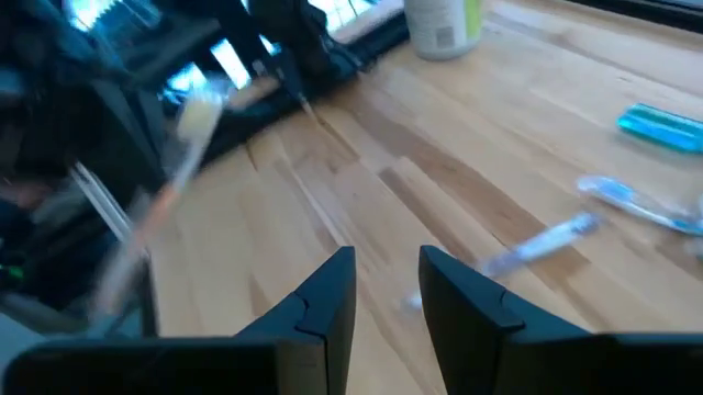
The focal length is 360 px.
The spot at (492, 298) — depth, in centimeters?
Estimated at 7.0 cm.
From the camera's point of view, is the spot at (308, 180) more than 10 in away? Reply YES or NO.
YES.
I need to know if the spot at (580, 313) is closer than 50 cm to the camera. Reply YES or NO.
YES.
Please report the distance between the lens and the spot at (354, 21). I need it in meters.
The depth is 0.683 m.
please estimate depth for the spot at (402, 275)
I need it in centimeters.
That's 35.5 cm.
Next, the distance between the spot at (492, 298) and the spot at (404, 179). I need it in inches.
Approximately 14.3 in.
